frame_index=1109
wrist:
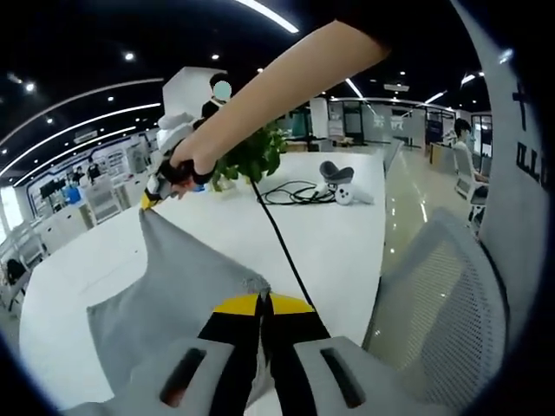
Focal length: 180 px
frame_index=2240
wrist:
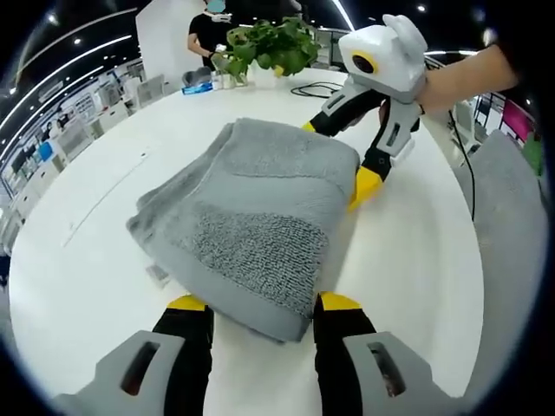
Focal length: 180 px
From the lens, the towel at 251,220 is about 121 millimeters away.
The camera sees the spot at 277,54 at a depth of 427 millimeters.
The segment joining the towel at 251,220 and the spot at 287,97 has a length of 490 millimeters.
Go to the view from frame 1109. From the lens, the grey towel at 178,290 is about 280 millimeters away.
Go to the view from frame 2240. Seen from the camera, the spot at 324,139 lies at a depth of 175 millimeters.
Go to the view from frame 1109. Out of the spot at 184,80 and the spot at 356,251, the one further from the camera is the spot at 184,80.
